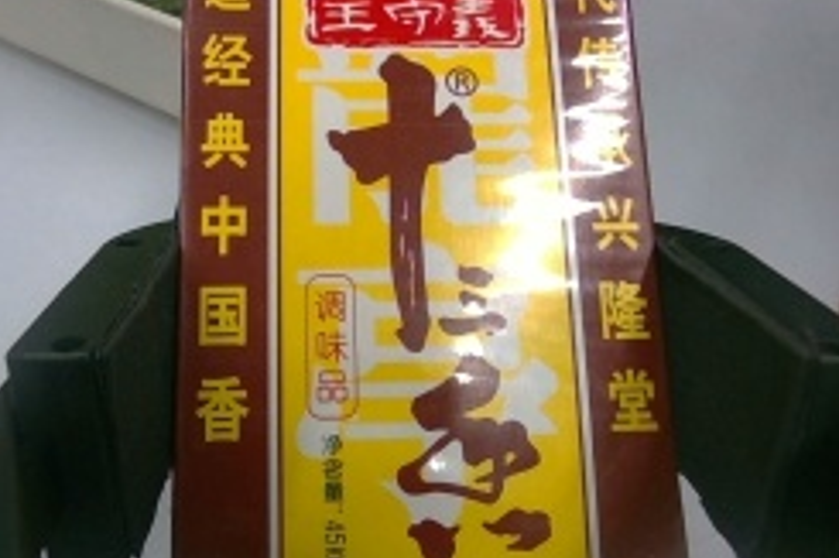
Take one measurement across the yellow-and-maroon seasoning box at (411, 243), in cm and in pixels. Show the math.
Actual size ≈ 5.4 cm
Endpoints: (183, 243), (652, 243)
Size in the image = 652 − 183 = 469 px
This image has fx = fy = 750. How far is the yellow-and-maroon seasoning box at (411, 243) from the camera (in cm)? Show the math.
Distance from the camera = focal length × actual size / size in the image = 750 × 5.4 / 469 = 8.6 cm
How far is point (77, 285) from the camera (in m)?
0.078
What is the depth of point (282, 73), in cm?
8.8
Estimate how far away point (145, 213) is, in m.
0.235
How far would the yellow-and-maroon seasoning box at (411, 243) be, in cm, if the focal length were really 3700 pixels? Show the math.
Distance from the camera = focal length × actual size / size in the image = 3700 × 5.4 / 469 = 42.6 cm
